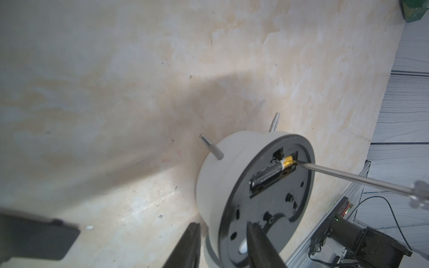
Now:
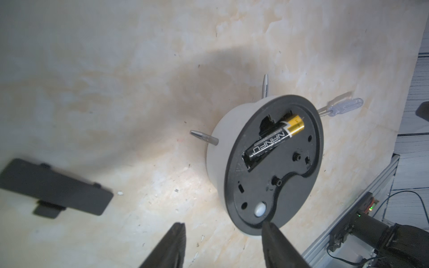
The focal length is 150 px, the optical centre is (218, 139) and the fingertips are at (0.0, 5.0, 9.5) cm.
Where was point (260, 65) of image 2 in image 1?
[256, 78]
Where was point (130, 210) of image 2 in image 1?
[103, 246]
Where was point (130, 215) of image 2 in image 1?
[103, 251]
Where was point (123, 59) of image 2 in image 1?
[95, 67]
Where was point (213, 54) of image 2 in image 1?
[207, 64]
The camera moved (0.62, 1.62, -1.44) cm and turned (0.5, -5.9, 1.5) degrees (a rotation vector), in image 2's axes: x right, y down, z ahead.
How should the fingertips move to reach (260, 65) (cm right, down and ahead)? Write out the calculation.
Same point in image 1: (256, 78)
Lens distortion: small
With the camera's turn undone = (256, 78) rotated by (-0.5, 5.9, -1.5) degrees = (271, 76)
Shift in x = 271 - 260 = 11 px
Pixels from centre = 271 - 218 = 53 px
Depth = (focal length × move right - pixels from centre × move ahead) / shift = (150 × 0.62 - 53 × (-1.44)) / 11 = (93 - (-76.32)) / 11 = 169.32 / 11 = 15.4 cm
Right of the camera ≈ 4.4 cm
Down from the camera ≈ -7.1 cm
From the fingertips = (right, down, depth) - fingertips = (4.4, -7.1, 15.4) - (0.0, 5.0, 9.5) = (4.4, -12.1, 5.9) cm
Between the fingers? no
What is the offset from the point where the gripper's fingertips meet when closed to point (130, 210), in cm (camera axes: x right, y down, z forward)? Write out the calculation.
Same point in image 1: (103, 246)
Lens distortion: small
With the camera's turn undone = (103, 246) rotated by (-0.5, 5.9, -1.5) degrees = (128, 243)
Shift in y = 243 - 210 = 33 px
Pixels from centre = 243 - 139 = 104 px
Depth = (focal length × move down - pixels from centre × move ahead) / shift = (150 × 1.62 - 104 × (-1.44)) / 33 = (243 - (-149.76)) / 33 = 392.76 / 33 = 11.9 cm
Right of the camera ≈ -7.0 cm
Down from the camera ≈ 5.3 cm
From the fingertips = (right, down, depth) - fingertips = (-7.0, 5.3, 11.9) - (0.0, 5.0, 9.5) = (-7.0, 0.3, 2.4) cm
Between the fingers? no
